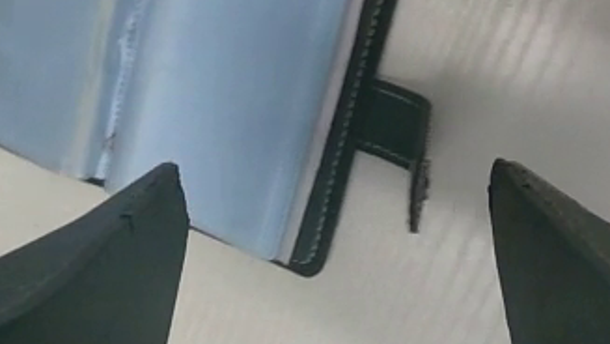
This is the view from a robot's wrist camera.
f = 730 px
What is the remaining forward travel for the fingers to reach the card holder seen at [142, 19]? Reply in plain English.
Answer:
It's 7.5 cm.
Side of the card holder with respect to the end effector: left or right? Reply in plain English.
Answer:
That's left.
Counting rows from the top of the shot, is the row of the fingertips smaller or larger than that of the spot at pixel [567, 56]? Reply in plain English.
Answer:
The row number is larger for the fingertips.
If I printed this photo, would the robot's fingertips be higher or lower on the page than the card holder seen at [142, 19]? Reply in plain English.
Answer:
In the photo, the robot's fingertips appear lower than the card holder seen at [142, 19].
